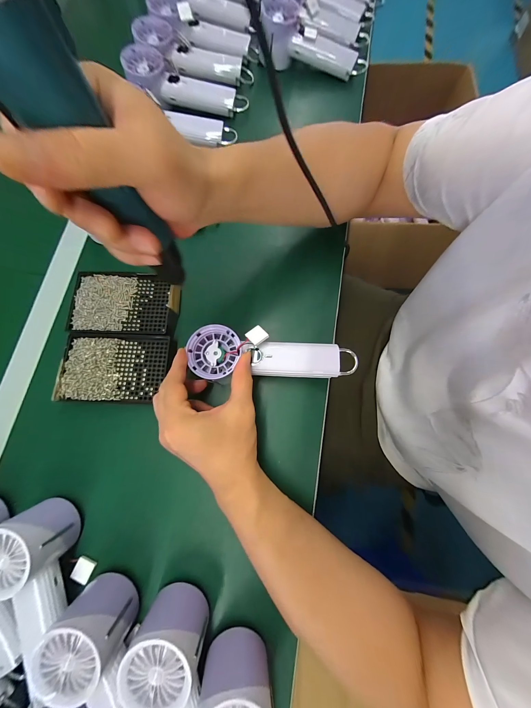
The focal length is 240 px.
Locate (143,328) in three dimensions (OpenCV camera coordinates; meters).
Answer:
(-0.164, -0.034, 0.328)

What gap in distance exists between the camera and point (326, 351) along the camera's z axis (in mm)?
286

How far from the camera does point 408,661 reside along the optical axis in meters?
0.205

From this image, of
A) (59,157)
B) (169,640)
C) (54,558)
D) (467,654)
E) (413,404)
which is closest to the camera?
(59,157)

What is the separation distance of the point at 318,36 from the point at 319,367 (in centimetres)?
57.8

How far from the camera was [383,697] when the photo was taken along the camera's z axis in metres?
0.194

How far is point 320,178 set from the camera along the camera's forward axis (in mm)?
283

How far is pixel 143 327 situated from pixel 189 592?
1.009 feet

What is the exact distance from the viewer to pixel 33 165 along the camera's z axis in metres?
0.105

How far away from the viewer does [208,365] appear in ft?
0.921

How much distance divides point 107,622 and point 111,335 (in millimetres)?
295

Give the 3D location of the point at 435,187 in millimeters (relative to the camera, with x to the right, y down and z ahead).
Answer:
(163, -160, 234)

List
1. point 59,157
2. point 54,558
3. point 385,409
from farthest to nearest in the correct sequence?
point 385,409, point 54,558, point 59,157

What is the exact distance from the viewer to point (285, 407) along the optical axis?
1.084 ft

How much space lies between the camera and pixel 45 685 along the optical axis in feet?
0.677

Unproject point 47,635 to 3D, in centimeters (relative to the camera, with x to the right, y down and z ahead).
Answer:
(-18.7, 24.1, 20.9)

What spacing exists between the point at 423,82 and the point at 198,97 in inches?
38.90

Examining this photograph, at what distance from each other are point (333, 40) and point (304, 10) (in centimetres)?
7.0

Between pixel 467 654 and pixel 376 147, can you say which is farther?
pixel 376 147

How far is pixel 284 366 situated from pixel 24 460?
1.195ft

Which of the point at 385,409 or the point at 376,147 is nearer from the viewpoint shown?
the point at 376,147

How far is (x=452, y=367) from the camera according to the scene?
301 millimetres

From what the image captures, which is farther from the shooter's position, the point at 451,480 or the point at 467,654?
the point at 451,480
